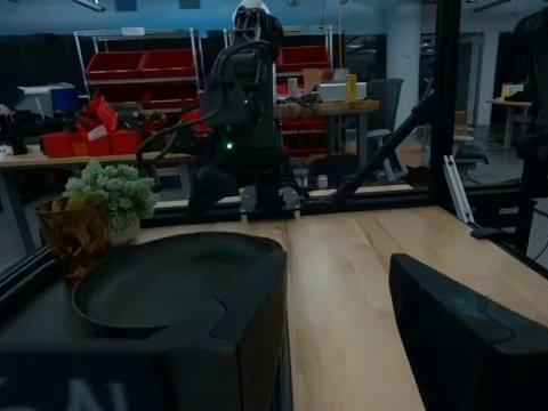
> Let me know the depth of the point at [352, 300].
The camera's distance to the point at [352, 300] comes out to 1.4 feet.
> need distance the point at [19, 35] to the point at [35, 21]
The Euclidean distance from the point at [19, 35] to the point at [35, 21] measures 0.7 feet.
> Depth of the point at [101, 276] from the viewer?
The point at [101, 276] appears at a camera distance of 1.7 feet.
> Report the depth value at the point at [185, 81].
The scene depth at the point at [185, 81] is 11.9 feet.
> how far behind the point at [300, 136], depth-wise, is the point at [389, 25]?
The difference in camera distance, the point at [389, 25] minus the point at [300, 136], is 4.1 feet.
